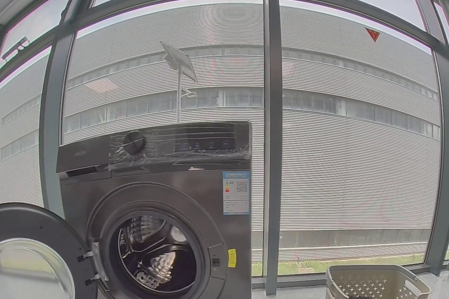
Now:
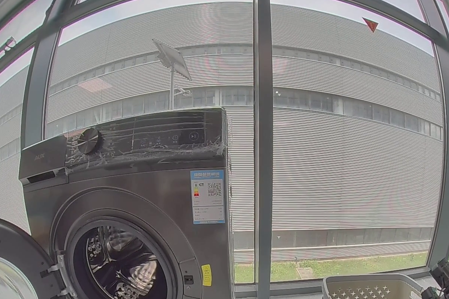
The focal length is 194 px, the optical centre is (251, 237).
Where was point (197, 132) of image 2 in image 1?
[229, 140]
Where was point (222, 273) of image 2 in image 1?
[244, 258]
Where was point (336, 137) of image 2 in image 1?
[339, 142]
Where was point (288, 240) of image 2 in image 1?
[292, 241]
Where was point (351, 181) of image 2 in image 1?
[353, 182]
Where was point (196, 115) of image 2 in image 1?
[228, 126]
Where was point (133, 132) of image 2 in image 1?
[173, 137]
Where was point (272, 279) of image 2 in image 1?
[279, 273]
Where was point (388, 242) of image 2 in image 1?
[388, 240]
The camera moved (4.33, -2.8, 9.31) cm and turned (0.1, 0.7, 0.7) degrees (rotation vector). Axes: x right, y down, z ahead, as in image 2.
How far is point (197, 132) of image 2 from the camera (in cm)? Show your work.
Match in image 1: (229, 140)
Lens distortion: too large to triangulate
Estimated depth: about 34.2 cm
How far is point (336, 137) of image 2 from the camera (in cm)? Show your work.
Match in image 1: (339, 142)
Lens distortion: too large to triangulate
Estimated depth: about 97.7 cm
